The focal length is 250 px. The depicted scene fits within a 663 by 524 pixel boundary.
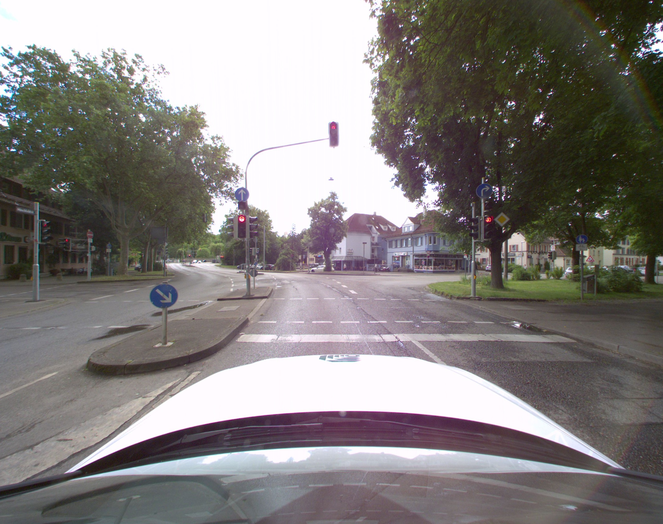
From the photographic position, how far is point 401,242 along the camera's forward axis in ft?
166

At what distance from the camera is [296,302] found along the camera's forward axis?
9426 millimetres

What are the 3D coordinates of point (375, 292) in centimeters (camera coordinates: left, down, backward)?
(-204, 162, -1292)

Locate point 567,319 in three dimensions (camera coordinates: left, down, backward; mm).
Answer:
(-6156, 1553, -6583)

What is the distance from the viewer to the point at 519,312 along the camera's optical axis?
759 centimetres

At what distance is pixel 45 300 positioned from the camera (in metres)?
10.4

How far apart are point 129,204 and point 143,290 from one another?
18809 millimetres

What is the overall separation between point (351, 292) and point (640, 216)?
17434 millimetres

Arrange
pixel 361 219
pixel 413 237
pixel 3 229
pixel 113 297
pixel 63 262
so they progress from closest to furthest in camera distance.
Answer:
pixel 113 297 → pixel 3 229 → pixel 63 262 → pixel 413 237 → pixel 361 219

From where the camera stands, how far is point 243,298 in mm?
10283

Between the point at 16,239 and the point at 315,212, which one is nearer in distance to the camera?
the point at 16,239

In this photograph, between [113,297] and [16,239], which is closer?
[113,297]

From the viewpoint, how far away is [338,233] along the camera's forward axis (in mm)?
39215

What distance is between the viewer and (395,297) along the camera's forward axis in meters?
10.9

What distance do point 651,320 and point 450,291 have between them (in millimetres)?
5897

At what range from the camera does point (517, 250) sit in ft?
168

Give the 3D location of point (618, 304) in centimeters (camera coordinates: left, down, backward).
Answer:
(-1127, 173, -991)

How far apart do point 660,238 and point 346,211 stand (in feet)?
91.5

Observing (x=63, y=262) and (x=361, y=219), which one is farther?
(x=361, y=219)

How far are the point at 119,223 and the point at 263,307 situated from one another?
23.1 meters

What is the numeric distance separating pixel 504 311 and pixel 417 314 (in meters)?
2.91

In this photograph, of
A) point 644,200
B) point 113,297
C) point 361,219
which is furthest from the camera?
point 361,219

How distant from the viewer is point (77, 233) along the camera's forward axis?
3144 centimetres
